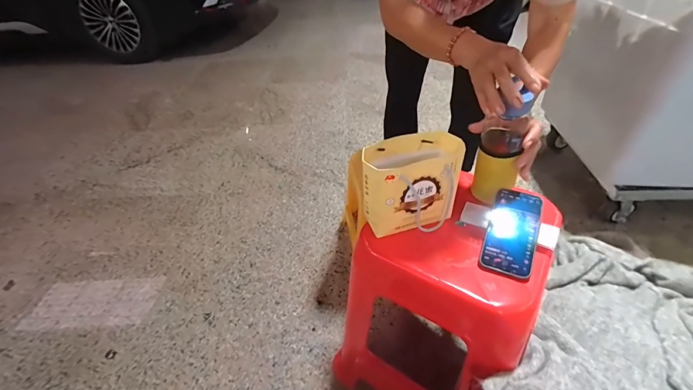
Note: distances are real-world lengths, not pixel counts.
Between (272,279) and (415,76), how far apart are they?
31.52 inches

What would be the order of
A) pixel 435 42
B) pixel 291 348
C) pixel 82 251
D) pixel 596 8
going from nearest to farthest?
pixel 435 42, pixel 291 348, pixel 596 8, pixel 82 251

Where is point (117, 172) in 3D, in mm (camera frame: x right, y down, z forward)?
(-1046, -103, 1531)

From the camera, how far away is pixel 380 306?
1016mm

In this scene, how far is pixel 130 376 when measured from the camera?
0.88 m

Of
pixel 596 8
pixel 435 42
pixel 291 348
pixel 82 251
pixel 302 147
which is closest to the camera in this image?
pixel 435 42

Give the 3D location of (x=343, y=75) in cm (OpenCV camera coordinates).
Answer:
(-1.7, -79.1, 222.7)

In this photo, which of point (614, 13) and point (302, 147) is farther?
point (302, 147)

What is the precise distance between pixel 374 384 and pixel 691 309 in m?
0.70

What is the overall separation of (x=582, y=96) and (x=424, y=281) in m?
1.03

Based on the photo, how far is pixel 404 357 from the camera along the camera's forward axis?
3.129ft

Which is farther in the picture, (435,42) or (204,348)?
(204,348)

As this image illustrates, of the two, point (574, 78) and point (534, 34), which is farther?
point (574, 78)

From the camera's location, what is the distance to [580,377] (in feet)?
1.75

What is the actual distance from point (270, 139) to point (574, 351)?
151.1 centimetres

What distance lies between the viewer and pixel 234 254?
1.18 metres

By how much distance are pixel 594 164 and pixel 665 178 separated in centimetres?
18.3

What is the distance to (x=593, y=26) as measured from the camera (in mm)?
1092

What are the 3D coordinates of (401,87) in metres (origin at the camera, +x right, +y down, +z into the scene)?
(0.175, -0.344, 1.075)

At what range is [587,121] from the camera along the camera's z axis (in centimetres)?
114.7

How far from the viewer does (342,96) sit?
203.8 centimetres

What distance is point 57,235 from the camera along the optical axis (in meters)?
1.25

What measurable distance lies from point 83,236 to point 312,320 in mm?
947
